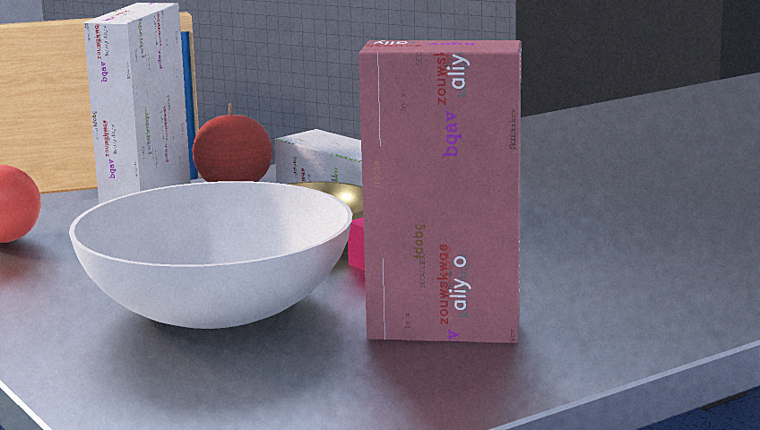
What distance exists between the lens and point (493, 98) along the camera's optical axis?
0.80 m

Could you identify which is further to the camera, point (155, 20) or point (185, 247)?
point (155, 20)

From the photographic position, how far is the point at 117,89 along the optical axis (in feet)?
3.44

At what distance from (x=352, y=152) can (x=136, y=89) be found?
17.7 cm

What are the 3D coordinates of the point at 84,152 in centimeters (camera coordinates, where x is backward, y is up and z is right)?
(-243.4, 10.6, -50.4)

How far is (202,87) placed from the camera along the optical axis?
4.13 meters

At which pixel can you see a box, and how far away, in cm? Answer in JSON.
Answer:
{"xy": [137, 99], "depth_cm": 105.4}

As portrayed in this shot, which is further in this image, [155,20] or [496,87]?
[155,20]

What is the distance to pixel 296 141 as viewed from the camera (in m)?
1.15

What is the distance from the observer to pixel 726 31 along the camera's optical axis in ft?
8.59

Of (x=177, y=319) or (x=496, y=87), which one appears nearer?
(x=496, y=87)

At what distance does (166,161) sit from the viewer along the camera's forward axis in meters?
1.11

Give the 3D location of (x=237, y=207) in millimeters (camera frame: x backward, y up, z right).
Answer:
(-973, 5, -98)

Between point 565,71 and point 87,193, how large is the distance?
40.63 inches

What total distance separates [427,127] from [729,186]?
1.374ft

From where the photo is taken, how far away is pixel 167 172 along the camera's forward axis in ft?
3.65

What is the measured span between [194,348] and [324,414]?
124 millimetres

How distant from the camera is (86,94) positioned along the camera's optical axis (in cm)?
240.7
